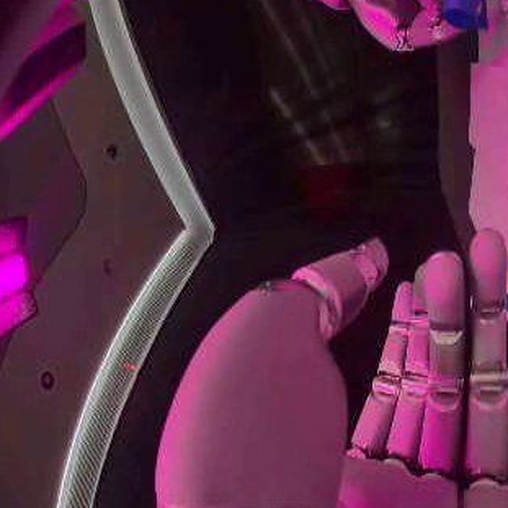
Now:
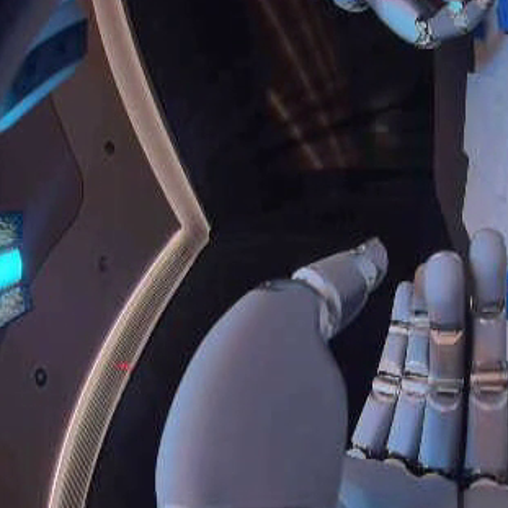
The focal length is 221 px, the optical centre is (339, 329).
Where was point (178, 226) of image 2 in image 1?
[182, 226]
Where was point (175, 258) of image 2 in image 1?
[180, 259]
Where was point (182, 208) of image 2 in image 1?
[185, 208]
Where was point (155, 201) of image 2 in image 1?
[159, 203]
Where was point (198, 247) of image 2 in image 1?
[203, 247]
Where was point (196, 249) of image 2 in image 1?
[201, 249]
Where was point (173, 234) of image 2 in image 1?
[178, 235]
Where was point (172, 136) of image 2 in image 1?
[174, 137]
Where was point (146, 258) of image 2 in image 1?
[150, 260]
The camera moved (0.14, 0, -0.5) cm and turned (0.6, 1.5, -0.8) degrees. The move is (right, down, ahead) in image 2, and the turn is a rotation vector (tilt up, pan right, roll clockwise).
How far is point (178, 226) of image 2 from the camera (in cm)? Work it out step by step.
Match in image 1: (182, 226)
Lens distortion: too large to triangulate
Estimated depth ≈ 156.1 cm
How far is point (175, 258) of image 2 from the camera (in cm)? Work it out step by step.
Match in image 1: (180, 259)
Lens distortion: too large to triangulate
Estimated depth ≈ 153.9 cm
